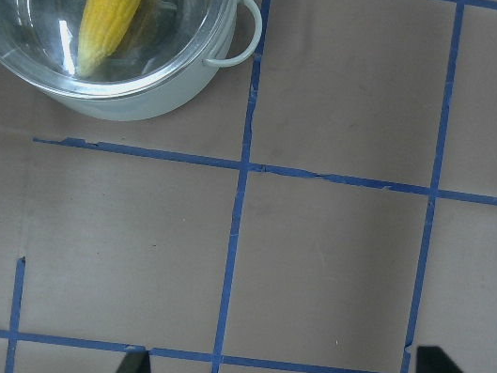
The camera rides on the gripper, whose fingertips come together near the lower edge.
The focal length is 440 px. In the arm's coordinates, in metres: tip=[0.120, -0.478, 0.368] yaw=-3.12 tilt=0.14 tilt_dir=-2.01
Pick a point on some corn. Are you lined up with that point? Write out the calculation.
Corn: at (111, 5)
Spot straight below the gripper: (241, 251)
Gap right in the picture ≈ -0.122 m
Gap up in the picture ≈ 0.250 m
Picture right, in the arm's axes = (cos(yaw), sin(yaw)) = (cos(-3.12), sin(-3.12)) = (-1.000, -0.022)
Picture up, in the arm's axes = (-sin(yaw), cos(yaw)) = (0.022, -1.000)
Move = gap right * picture right + gap up * picture up = -0.122 * (-1.000, -0.022) + 0.250 * (0.022, -1.000) = (0.128, -0.247) m
New position = tip + move = (0.120, -0.478) + (0.128, -0.247) = (0.248, -0.725) m
Distance to move = sqrt(0.128^2 + (-0.247)^2) = 0.278 m
Lined up (within 0.02 m)? 0.278 >= 0.02, so no
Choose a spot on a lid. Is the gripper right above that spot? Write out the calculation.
Lid: at (113, 39)
Spot straight below the gripper: (241, 251)
Gap right in the picture ≈ -0.125 m
Gap up in the picture ≈ 0.223 m
Picture right, in the arm's axes = (cos(yaw), sin(yaw)) = (cos(-3.12), sin(-3.12)) = (-1.000, -0.022)
Picture up, in the arm's axes = (-sin(yaw), cos(yaw)) = (0.022, -1.000)
Move = gap right * picture right + gap up * picture up = -0.125 * (-1.000, -0.022) + 0.223 * (0.022, -1.000) = (0.130, -0.220) m
New position = tip + move = (0.120, -0.478) + (0.130, -0.220) = (0.250, -0.698) m
Distance to move = sqrt(0.130^2 + (-0.220)^2) = 0.256 m
Lined up (within 0.02 m)? 0.256 >= 0.02, so no
